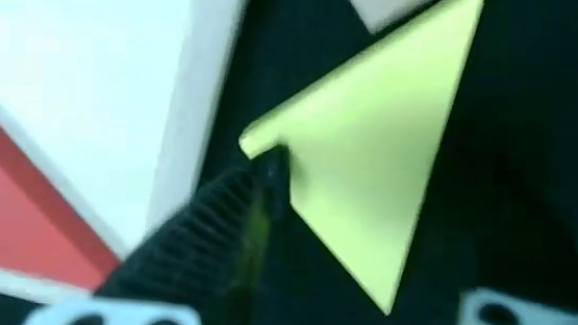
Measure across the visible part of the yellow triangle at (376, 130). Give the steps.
True size ≈ 4.0 cm
Opposite edges: (283, 103), (436, 148)
Apparent size = √((436 − 283)² + (148 − 103)²) = 159 px
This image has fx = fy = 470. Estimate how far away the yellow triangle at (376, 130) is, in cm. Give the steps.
Depth = focal length × true size ÷ apparent size = 470 × 4.0 ÷ 159 = 11.8 cm
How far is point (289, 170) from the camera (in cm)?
12.2
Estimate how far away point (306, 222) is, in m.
0.13
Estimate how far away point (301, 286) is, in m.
0.14
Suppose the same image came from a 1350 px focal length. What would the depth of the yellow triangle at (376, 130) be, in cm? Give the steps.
Depth = focal length × true size ÷ apparent size = 1350 × 4.0 ÷ 159 = 34.0 cm
